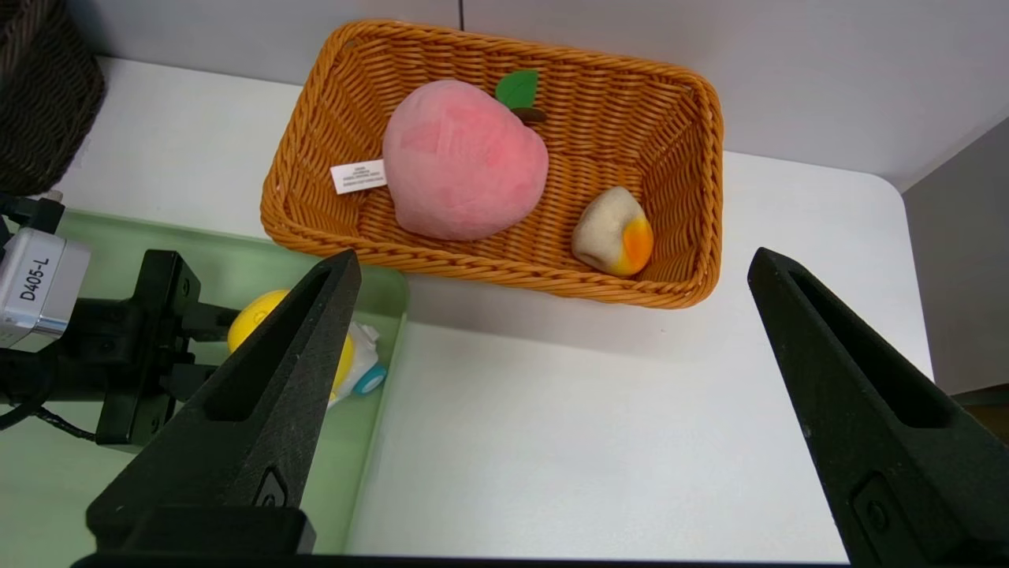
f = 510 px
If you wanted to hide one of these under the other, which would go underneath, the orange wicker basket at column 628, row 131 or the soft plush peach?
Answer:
The soft plush peach
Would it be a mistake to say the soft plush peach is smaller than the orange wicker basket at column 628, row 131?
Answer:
No
